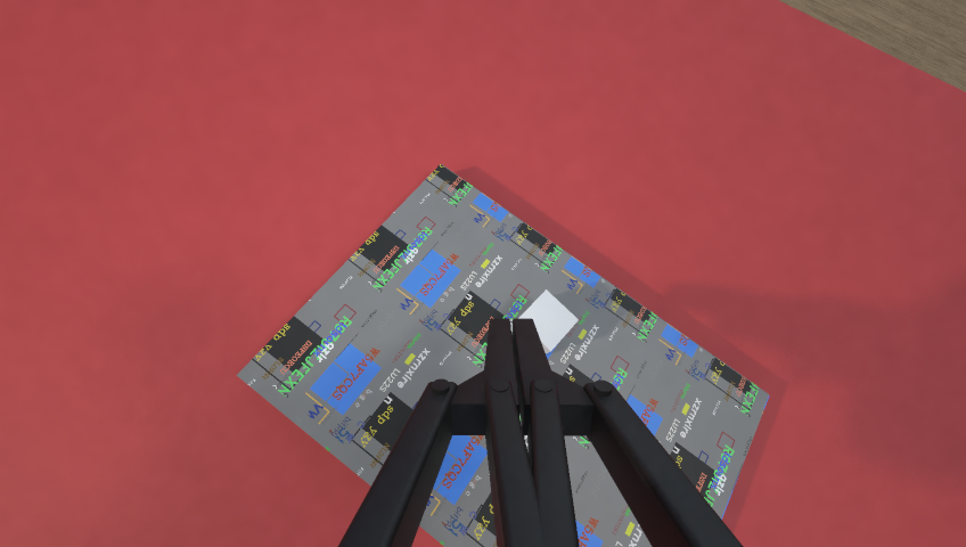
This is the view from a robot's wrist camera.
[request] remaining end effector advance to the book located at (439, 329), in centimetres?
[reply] 3.8 cm
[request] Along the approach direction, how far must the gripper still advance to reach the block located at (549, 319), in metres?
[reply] 0.030 m
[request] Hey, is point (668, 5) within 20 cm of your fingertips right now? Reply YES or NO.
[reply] NO
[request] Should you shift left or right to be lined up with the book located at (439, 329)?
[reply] Left
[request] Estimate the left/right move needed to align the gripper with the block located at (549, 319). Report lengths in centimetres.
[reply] 1.9 cm right
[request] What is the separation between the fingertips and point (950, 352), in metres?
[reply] 0.282 m
